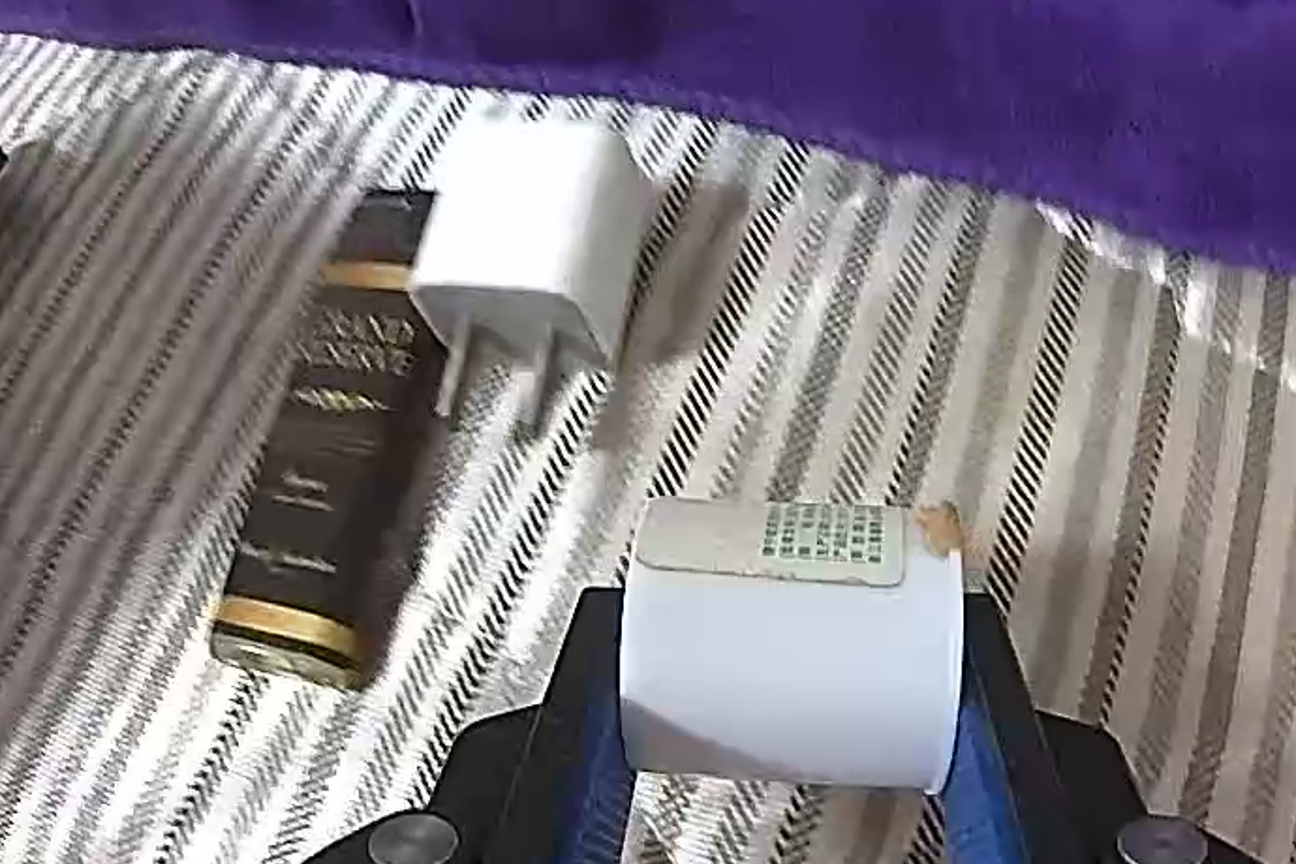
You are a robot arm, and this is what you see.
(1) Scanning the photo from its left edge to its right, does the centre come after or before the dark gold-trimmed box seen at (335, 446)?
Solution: After
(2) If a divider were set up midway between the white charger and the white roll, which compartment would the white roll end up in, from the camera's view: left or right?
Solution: Right
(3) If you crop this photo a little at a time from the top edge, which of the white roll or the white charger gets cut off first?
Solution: The white charger
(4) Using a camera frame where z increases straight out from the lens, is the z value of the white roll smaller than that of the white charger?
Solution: Yes
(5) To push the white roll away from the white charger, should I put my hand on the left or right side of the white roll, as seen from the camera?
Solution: Left
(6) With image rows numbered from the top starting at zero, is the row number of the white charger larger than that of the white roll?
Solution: No
